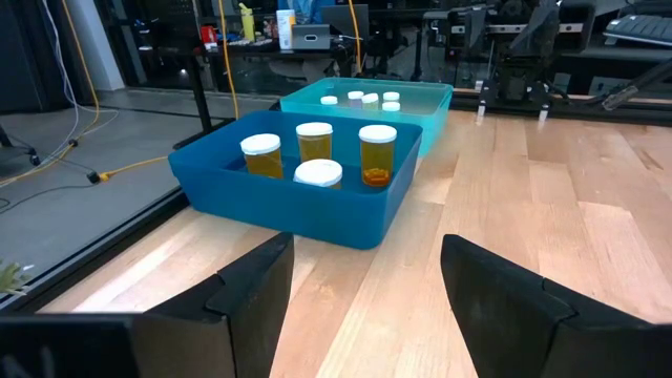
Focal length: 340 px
Prompt: The cap @ [263, 143], left of the hand or right of it?
Response: left

Prompt: Give me the range from the camera to the cap @ [263, 143]. Round it.
Response: ~39 cm

Prompt: if the hand moves 43 cm straight ahead, does it still fall short of the blue bin @ [343, 216]
(Y/N)
Response: N

